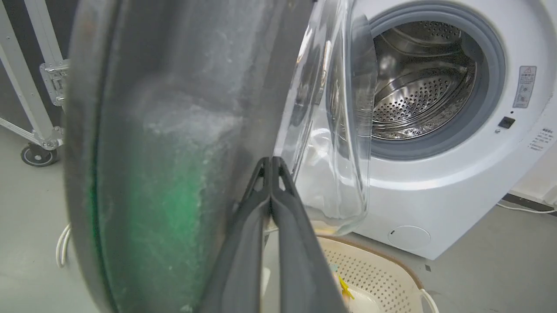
Checking pixel (410, 247) against pixel (482, 63), the one with less depth is pixel (482, 63).
Weighing pixel (388, 71) against pixel (441, 241) for camera distance, the nearer is pixel (441, 241).
Of the pair pixel (357, 237) and pixel (374, 191), the one farther out is pixel (357, 237).
In this image, the depth of pixel (45, 239) is roughly 55.3 centimeters.
